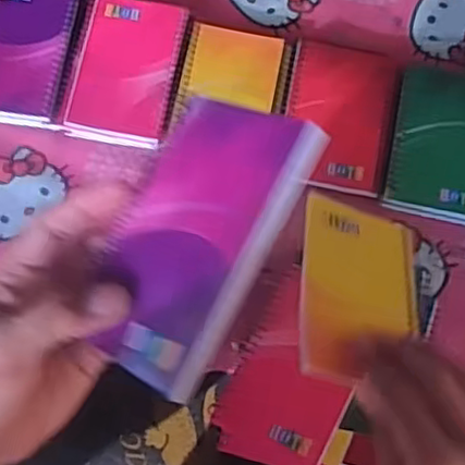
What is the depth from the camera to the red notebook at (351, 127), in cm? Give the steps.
Opposite edges: (350, 48), (323, 188)
Physical size across the view ≈ 12.0 cm
Apparent size = √((350 - 323)² + (188 - 48)²) = 143 px
Focal length ≈ 720 px
Depth = focal length × physical size / apparent size = 720 × 12.0 / 143 = 60.4 cm
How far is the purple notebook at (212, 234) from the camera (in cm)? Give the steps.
Opposite edges: (285, 115), (143, 383)
Physical size across the view ≈ 13.7 cm
Apparent size = √((285 - 143)² + (383 - 115)²) = 303 px
Depth = focal length × physical size / apparent size = 720 × 13.7 / 303 = 32.6 cm
